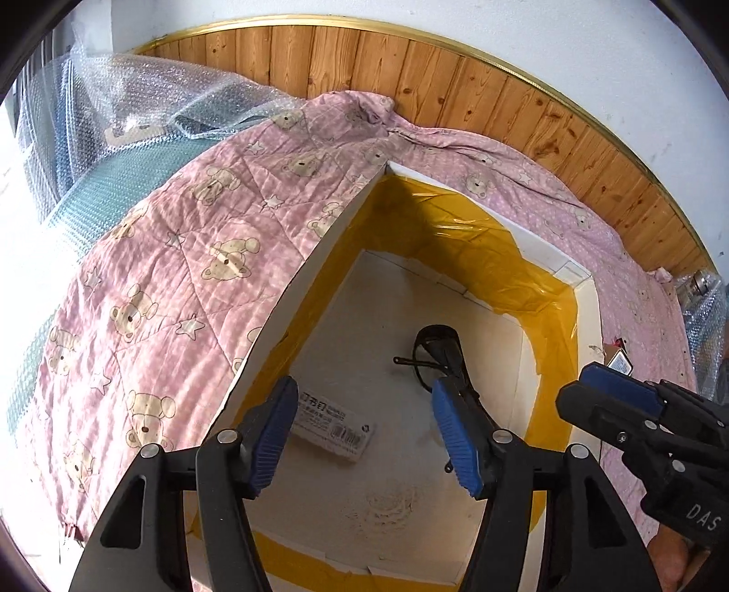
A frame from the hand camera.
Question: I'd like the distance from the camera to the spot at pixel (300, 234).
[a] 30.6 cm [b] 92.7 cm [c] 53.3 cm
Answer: [a] 30.6 cm

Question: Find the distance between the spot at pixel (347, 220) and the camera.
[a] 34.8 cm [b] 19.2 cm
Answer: [b] 19.2 cm

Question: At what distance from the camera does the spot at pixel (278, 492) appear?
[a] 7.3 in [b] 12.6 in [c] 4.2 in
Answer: [a] 7.3 in

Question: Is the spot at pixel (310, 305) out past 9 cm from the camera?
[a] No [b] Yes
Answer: [b] Yes

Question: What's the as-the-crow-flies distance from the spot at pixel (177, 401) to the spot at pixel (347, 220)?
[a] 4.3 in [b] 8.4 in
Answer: [b] 8.4 in

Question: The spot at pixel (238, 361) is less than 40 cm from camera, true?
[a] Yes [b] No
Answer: [a] Yes

